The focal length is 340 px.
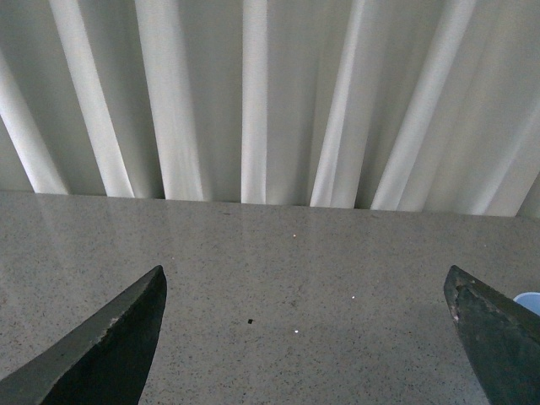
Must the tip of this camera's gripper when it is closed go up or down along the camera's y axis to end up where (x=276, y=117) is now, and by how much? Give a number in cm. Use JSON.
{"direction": "up", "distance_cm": 16.8}

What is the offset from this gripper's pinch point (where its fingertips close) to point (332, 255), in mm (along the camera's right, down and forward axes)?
(91, 54, 431)

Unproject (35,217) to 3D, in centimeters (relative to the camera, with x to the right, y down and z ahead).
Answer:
(-42.2, 1.7, 60.3)

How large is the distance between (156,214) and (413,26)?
0.523 meters

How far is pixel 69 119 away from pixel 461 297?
693 mm

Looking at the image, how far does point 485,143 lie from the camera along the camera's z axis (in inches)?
23.19

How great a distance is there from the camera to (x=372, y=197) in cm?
65.9

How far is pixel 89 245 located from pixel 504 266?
65.9 cm

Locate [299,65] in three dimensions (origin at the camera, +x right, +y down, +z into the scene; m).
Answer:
(0.046, -0.223, 0.526)

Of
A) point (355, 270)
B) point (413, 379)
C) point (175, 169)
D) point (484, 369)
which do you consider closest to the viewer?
point (484, 369)

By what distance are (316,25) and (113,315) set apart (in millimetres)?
535

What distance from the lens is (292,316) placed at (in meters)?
0.427

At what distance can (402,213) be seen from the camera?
63.8cm

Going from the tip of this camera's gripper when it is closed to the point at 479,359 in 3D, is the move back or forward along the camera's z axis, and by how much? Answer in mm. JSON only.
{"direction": "back", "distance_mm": 17}

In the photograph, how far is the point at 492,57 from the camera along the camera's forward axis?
0.506m

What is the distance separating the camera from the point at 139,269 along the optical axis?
1.614 feet

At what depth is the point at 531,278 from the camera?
1.646ft

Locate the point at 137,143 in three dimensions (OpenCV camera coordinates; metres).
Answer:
(-0.241, -0.118, 0.611)

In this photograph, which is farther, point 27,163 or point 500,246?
point 27,163

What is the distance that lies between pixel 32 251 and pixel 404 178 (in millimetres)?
631

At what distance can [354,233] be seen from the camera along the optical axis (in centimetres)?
58.2

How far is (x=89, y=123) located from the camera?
578 mm

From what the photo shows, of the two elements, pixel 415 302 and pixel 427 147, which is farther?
pixel 427 147

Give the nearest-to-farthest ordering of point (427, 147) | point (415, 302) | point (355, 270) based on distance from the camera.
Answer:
point (415, 302), point (355, 270), point (427, 147)

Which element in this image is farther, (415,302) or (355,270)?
(355,270)

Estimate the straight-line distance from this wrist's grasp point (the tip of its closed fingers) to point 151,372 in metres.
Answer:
0.330

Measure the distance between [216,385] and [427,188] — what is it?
502 mm
